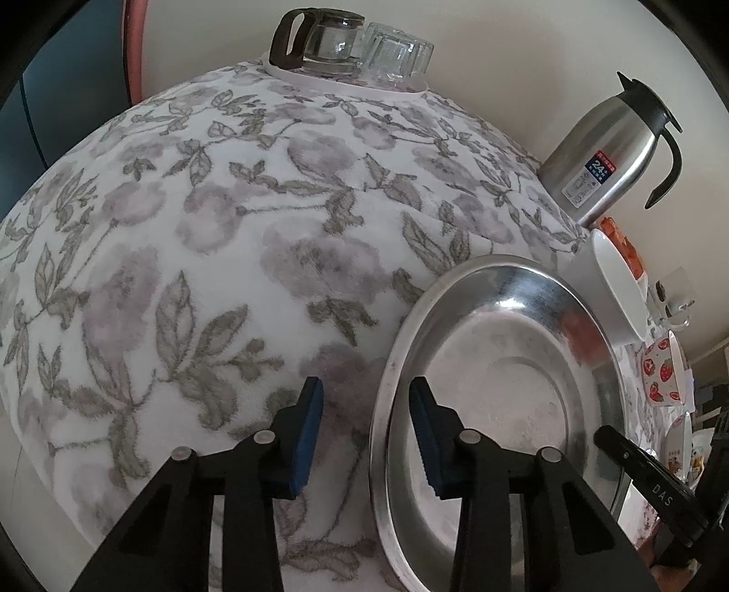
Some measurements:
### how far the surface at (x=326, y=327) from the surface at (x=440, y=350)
6.8 centimeters

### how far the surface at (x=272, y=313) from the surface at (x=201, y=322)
3.9 centimeters

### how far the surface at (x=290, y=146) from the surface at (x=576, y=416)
33.1 centimeters

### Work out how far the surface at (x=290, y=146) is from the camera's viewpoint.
20.2 centimeters

